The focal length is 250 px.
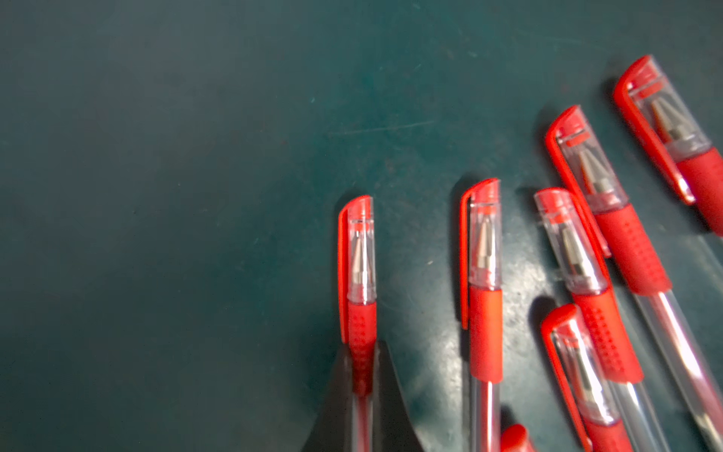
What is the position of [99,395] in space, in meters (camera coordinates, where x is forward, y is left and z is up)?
(0.105, 0.107, -0.069)

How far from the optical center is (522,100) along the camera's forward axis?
9.8 centimetres

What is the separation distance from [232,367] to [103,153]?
0.335ft

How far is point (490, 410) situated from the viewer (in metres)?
0.087

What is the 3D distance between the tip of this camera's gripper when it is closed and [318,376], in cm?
1.8

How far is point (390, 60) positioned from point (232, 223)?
0.090m

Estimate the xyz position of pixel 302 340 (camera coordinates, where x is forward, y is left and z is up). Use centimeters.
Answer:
(10.0, 2.2, -4.5)

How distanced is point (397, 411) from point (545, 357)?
6.6cm

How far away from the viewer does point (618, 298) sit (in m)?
0.092

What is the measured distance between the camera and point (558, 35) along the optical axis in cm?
9.7

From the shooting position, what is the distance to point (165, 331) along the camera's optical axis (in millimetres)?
104

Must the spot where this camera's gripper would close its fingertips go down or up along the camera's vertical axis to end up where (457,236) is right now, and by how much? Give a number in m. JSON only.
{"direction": "up", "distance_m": 0.044}

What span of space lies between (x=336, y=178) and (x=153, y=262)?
8.4 cm

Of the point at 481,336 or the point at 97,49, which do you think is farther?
the point at 97,49

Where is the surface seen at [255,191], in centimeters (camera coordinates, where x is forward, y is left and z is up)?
(10.4, 4.2, 1.1)

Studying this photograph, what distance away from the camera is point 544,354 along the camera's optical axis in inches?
3.67

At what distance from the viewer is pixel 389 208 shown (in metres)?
0.100

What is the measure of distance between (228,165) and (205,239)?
31 millimetres

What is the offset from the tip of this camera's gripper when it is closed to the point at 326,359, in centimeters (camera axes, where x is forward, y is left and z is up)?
(0.4, 1.2, -0.1)

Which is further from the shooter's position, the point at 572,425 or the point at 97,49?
the point at 97,49

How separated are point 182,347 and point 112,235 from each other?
5.4 cm

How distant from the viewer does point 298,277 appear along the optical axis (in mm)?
101

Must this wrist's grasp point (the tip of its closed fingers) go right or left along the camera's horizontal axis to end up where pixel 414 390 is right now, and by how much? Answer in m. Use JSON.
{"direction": "right", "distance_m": 0.022}

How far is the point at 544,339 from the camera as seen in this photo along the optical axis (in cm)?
9.0
